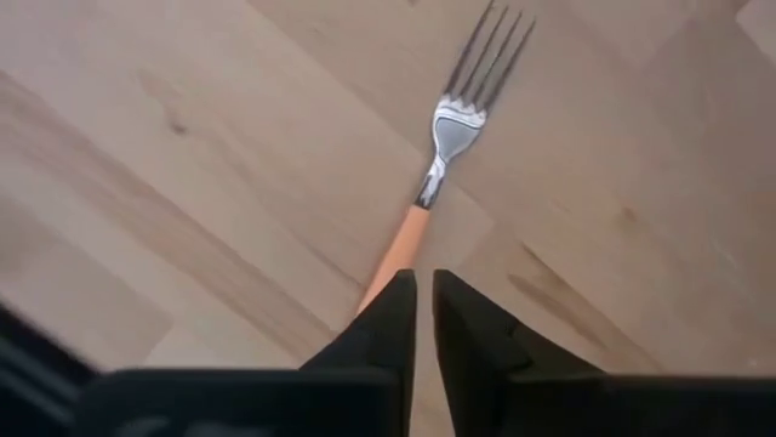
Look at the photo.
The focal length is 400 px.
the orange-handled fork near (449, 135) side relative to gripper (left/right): Right
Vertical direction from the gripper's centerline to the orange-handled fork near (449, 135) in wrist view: Up
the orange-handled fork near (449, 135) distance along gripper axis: 8.8 cm
